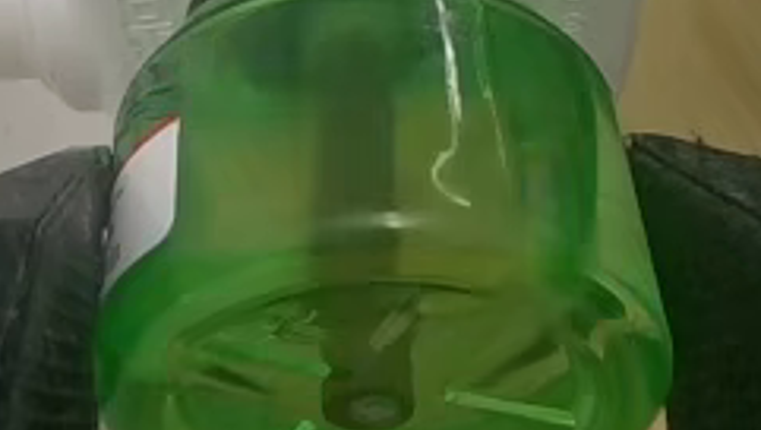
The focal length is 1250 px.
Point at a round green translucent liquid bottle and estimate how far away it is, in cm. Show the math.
Position in the image: (383, 311)
Edge pixels: (115, 237), (642, 237)
Apparent size = 642 - 115 = 527 px
Actual size ≈ 3.5 cm
Depth = focal length · actual size / apparent size = 1250 · 3.5 / 527 = 8.3 cm
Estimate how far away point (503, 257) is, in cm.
7.6
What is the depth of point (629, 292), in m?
0.079
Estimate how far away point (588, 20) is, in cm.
10.4
